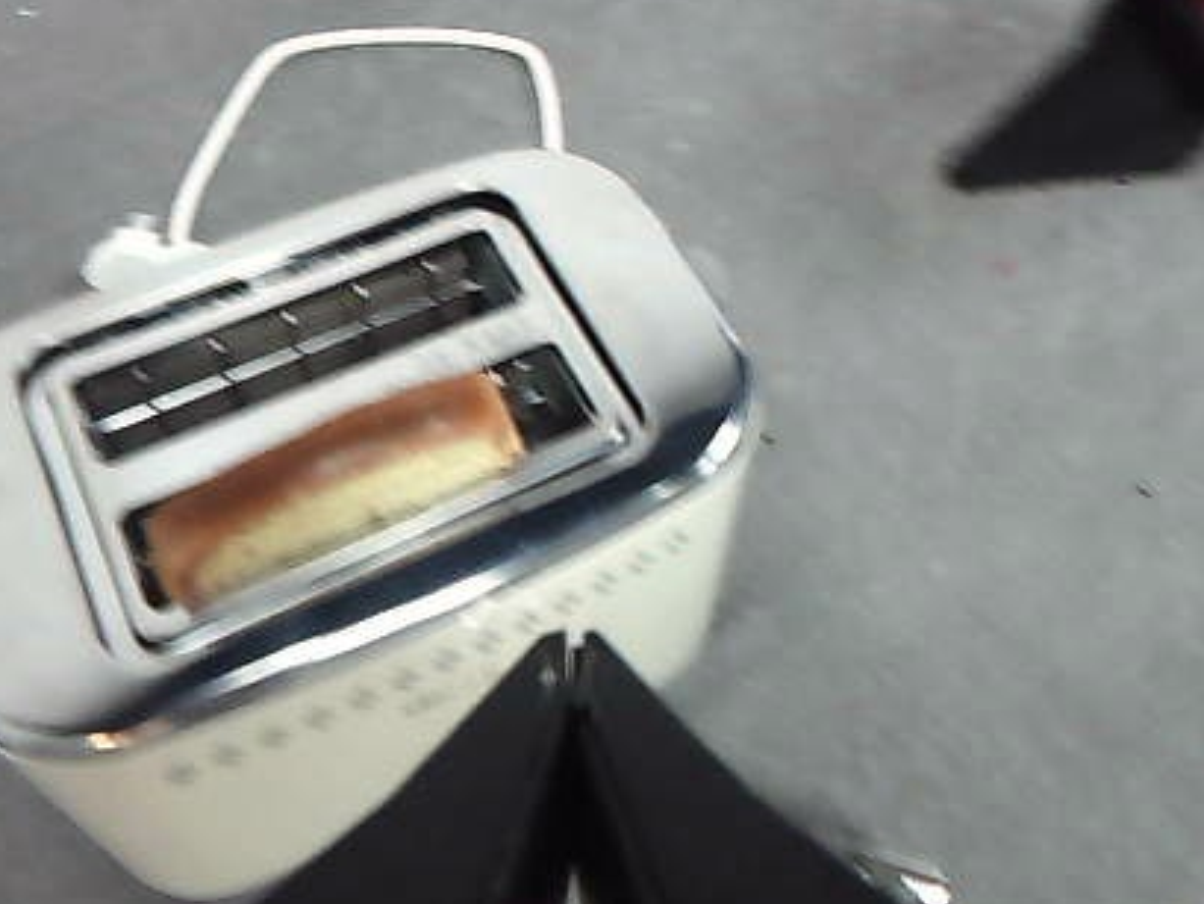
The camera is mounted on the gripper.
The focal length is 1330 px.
If this photo were rotated a quarter turn clockwise, which part would the toaster end up in, bottom or top?
top

If this photo were printed across a two-page spread, which page would the toaster be on, right or left?
left

